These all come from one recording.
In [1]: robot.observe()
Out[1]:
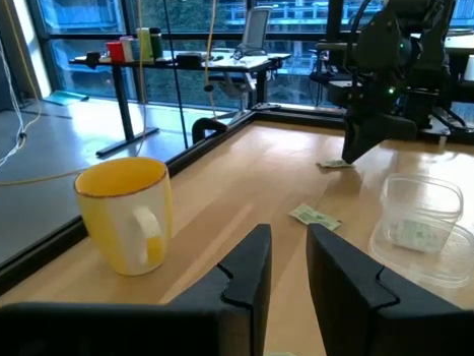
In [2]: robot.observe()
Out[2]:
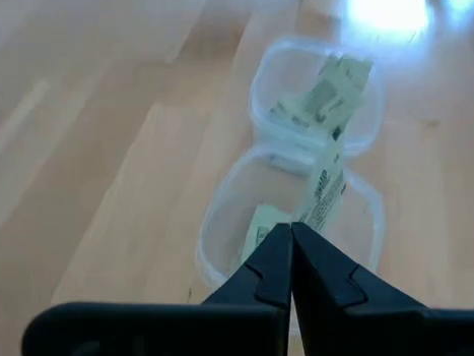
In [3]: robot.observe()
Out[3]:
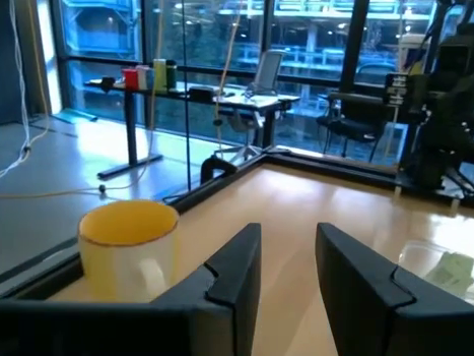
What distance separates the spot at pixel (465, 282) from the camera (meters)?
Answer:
0.337 m
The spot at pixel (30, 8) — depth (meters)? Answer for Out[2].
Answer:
0.312 m
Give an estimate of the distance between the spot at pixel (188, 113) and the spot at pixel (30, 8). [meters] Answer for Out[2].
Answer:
0.196 m
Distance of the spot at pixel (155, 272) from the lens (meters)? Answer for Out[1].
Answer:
0.335 m
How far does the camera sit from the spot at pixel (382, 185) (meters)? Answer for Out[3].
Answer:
0.684 m
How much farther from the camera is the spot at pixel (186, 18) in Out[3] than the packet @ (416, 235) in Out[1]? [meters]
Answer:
2.959 m
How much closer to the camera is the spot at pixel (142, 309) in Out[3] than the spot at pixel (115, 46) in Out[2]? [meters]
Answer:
0.258 m
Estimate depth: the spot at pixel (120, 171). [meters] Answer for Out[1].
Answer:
0.339 m
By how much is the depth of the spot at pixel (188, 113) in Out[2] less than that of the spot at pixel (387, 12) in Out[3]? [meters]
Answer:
2.294 m
